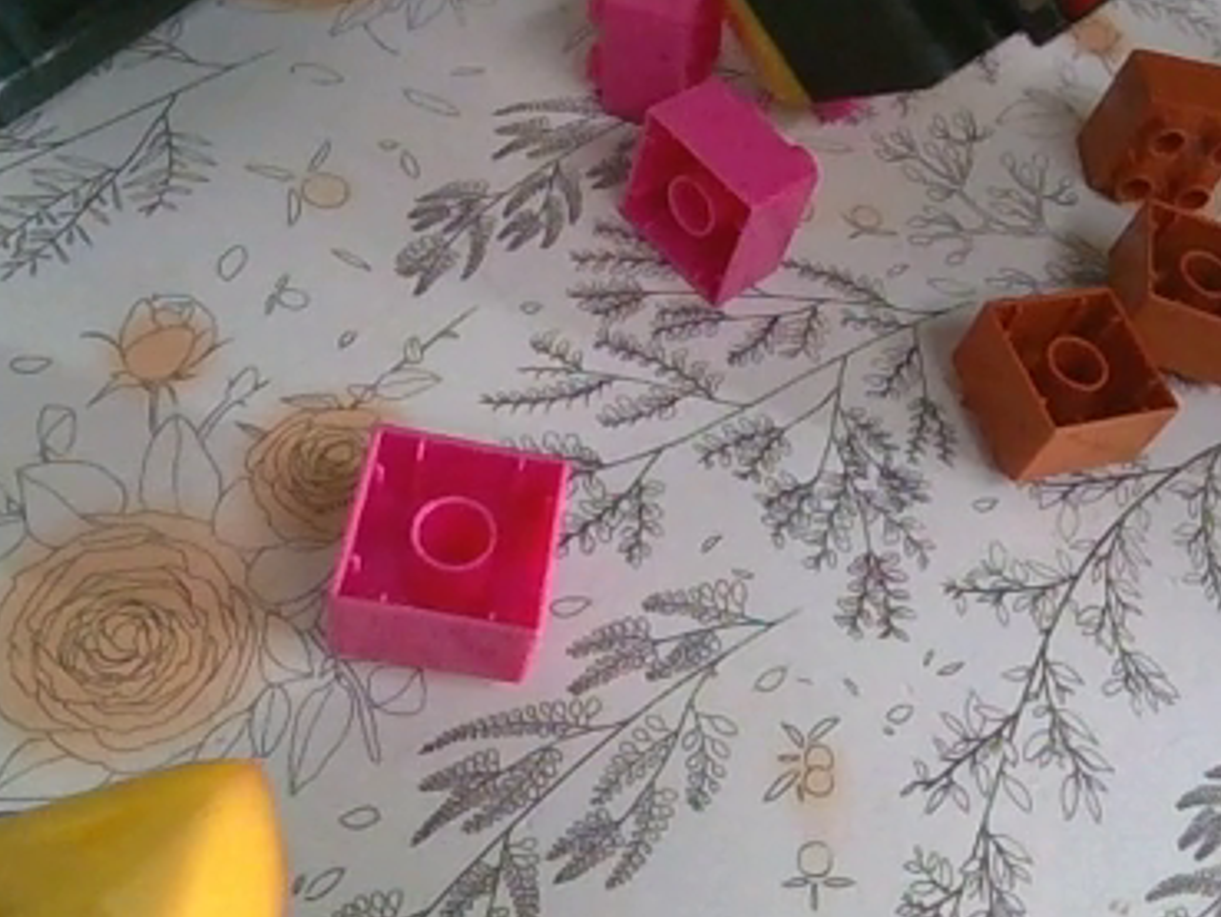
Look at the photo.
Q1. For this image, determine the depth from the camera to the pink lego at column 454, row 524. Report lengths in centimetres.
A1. approximately 20.2 cm

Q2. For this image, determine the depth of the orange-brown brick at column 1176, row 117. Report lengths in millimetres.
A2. approximately 306 mm

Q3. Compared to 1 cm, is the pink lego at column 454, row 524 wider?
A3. yep

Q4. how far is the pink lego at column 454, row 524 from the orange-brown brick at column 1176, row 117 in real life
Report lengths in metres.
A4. approximately 0.198 m

